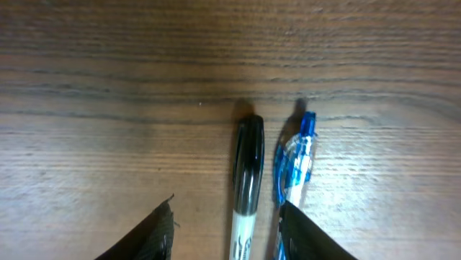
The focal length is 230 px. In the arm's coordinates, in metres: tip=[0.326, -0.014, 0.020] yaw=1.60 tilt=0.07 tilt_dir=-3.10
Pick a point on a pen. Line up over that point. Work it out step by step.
Pen: pixel (248, 162)
Spot straight below the gripper: (228, 174)
Offset right in the image ≈ 0.009 m
Offset up in the image ≈ 0.013 m
Image right, in the arm's axes = (cos(yaw), sin(yaw)) = (cos(1.60), sin(1.60)) = (-0.029, 1.000)
Image up, in the arm's axes = (-sin(yaw), cos(yaw)) = (-1.000, -0.029)
Move = offset right × image right + offset up × image up = 0.009 × (-0.029, 1.000) + 0.013 × (-1.000, -0.029) = (-0.013, 0.009) m
New position = tip + move = (0.326, -0.014) + (-0.013, 0.009) = (0.313, -0.005) m
Length of the move = √((-0.013)² + 0.009²) = 0.016 m
Already lined up (within 0.02 m)? 0.016 < 0.02, so yes
